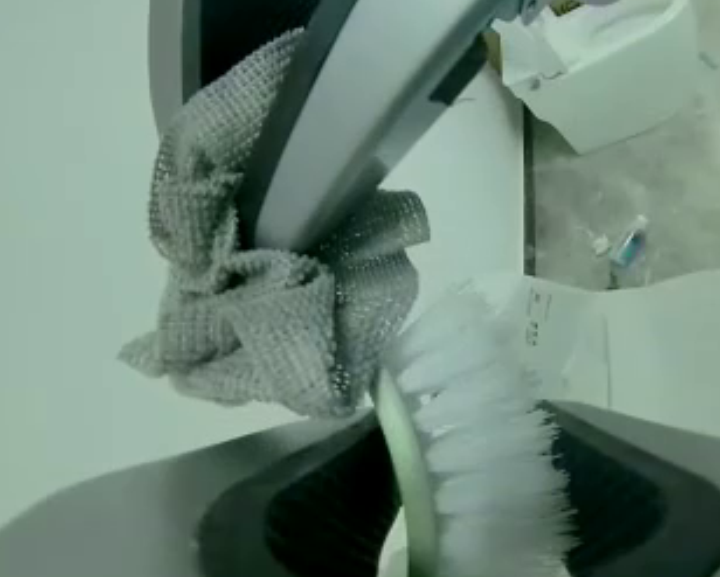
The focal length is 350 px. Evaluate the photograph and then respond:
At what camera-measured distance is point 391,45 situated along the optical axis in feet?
0.19

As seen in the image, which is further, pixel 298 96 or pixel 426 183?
pixel 426 183

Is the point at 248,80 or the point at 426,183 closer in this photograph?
the point at 248,80

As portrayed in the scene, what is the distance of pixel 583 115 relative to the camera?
98.1cm

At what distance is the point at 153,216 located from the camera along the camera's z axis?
0.299 ft

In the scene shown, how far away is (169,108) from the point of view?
0.09 m

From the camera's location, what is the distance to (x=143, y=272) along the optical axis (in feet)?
1.74

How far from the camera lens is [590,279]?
40.41 inches

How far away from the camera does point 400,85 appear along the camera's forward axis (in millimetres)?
63

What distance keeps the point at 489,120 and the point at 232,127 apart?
1380 mm

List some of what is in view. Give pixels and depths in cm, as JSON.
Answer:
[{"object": "cloth", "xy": [260, 269], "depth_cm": 9.1}, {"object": "toilet brush", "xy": [478, 459], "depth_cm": 6.4}]

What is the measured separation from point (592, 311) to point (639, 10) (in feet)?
3.51

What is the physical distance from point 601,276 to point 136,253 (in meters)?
1.23

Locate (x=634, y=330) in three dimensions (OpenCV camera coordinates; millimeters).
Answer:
(504, 97, 534)

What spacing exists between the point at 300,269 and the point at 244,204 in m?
0.02

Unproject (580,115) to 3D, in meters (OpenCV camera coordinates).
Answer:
(0.762, -0.613, 0.984)

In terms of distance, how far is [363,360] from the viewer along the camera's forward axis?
0.09m

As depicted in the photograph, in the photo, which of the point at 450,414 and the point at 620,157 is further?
the point at 620,157
